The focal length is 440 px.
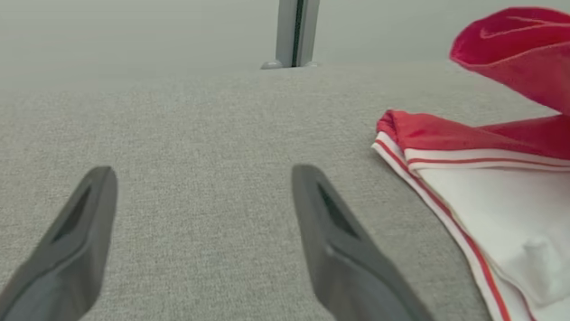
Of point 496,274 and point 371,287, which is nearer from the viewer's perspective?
point 371,287

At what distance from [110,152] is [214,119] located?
82 mm

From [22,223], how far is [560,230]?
0.27m

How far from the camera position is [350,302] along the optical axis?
0.08 metres

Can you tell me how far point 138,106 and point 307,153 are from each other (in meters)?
0.15

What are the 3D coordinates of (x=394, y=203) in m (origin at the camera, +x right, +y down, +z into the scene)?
(0.059, 0.024, 0.256)

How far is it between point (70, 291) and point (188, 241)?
0.15 metres

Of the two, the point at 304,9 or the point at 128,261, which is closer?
the point at 128,261

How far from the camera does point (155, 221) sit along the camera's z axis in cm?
22.9

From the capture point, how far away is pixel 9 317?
62 mm

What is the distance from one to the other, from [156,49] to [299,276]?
575 mm

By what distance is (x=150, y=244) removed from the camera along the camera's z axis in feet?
0.70

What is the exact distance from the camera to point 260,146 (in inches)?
11.60

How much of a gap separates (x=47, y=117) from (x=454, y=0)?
653 mm

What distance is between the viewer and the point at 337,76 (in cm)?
41.5

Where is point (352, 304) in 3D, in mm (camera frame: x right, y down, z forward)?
(11, 24, 75)

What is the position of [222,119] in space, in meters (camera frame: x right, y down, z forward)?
(-0.047, -0.030, 0.325)

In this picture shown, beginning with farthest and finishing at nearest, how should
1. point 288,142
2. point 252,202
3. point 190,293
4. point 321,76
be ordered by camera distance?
point 321,76, point 288,142, point 252,202, point 190,293

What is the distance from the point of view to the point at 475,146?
277mm

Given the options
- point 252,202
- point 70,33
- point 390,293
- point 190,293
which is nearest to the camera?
point 390,293

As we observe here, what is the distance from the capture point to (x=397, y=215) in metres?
0.25

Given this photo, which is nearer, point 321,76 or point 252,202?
point 252,202

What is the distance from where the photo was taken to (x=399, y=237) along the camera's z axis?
0.771ft
